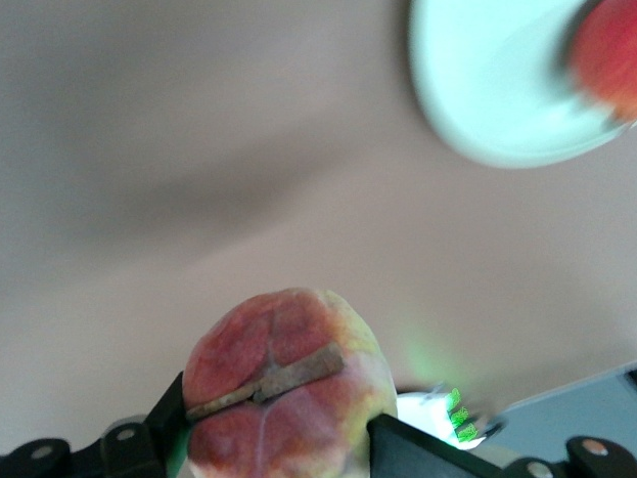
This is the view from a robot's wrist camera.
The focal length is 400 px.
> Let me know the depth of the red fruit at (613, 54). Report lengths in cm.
25.4cm
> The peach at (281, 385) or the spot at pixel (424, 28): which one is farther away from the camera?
The spot at pixel (424, 28)
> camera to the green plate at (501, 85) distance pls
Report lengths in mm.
271mm
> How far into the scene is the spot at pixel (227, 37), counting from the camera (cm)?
22.6cm
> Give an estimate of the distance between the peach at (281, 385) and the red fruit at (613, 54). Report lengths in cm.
29.0cm
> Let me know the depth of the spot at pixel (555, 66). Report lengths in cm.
26.9cm
